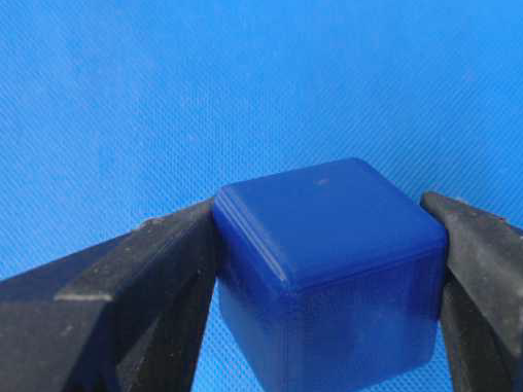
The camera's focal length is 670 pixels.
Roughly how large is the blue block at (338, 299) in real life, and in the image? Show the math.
True size ~ 4.8 cm
Opposite edges: (311, 167), (358, 389)
Size in the image = sqrt((358 - 311)**2 + (389 - 167)**2) = 227 px
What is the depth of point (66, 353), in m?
0.080
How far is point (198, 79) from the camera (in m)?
0.229
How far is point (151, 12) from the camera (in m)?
0.235
